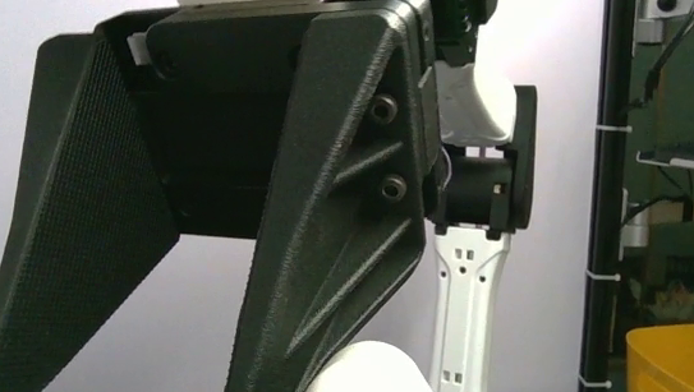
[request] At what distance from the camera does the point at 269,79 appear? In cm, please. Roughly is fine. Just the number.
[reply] 14
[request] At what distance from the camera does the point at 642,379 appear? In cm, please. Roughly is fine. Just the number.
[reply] 74
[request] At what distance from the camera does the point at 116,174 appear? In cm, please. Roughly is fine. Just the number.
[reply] 15
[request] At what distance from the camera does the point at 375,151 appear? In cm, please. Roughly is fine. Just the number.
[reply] 13
